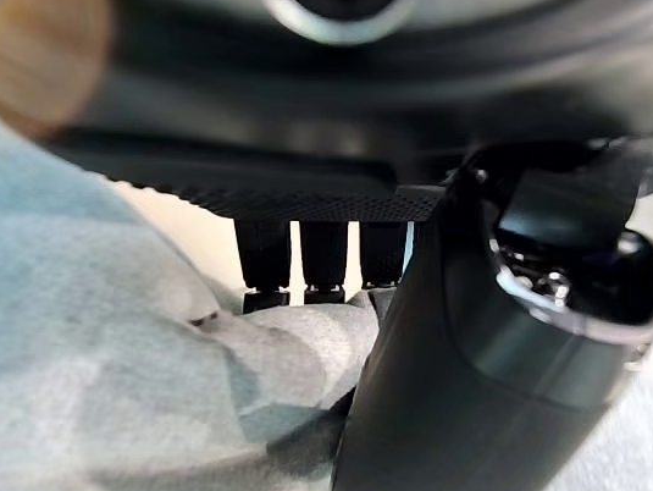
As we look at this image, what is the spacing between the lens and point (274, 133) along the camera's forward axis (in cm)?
6.7

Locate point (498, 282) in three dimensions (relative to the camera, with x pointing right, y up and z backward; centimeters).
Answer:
(3.1, -0.7, -6.3)

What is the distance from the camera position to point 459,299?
7.1 cm

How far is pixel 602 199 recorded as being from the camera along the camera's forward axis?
5.8 centimetres

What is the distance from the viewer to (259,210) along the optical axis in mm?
104

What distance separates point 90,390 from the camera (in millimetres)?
99

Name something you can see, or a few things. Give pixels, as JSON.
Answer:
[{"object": "fabric", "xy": [142, 359]}]

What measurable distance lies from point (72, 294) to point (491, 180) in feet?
0.357

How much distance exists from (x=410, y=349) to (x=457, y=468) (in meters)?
0.036

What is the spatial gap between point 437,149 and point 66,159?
0.075m

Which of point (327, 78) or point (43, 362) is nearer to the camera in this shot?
point (327, 78)

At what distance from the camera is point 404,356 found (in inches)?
3.73

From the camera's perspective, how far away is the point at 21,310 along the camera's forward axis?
0.100 metres

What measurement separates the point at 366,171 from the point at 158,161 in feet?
0.133

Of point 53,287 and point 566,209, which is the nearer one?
point 566,209

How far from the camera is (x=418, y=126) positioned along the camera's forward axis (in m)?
0.067

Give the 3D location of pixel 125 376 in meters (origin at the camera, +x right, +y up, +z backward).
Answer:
(-0.052, -0.035, -0.102)
